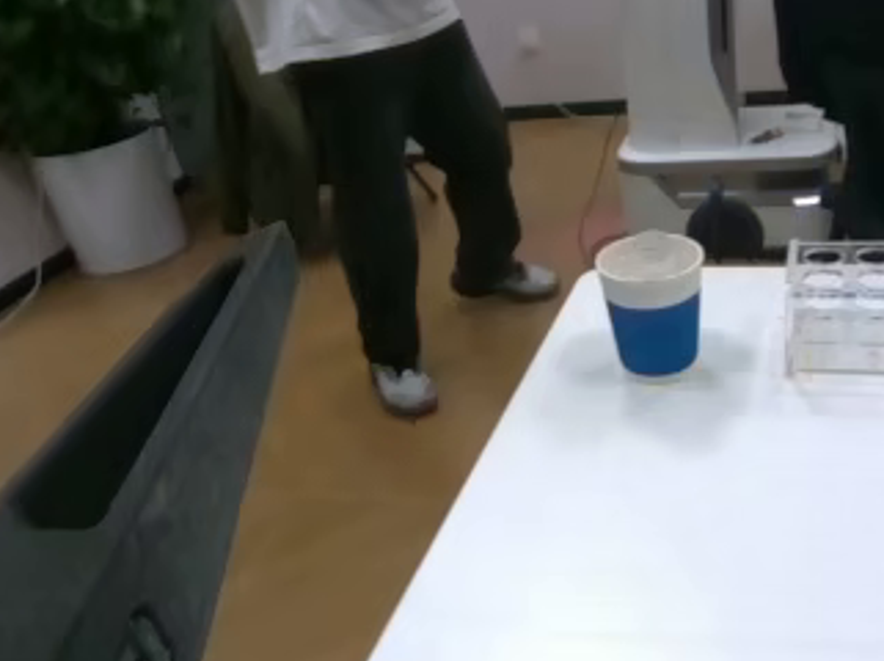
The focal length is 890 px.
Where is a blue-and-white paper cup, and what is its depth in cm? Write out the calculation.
Position in the image: (651, 265)
Opposite edges: (651, 232), (651, 375)
Apparent span = 375 - 232 = 143 px
Actual span ≈ 10.7 cm
Depth = focal length * actual span / apparent span = 890 * 10.7 / 143 = 66.6 cm
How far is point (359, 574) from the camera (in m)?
1.528
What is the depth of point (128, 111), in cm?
286.9
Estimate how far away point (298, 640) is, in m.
1.412
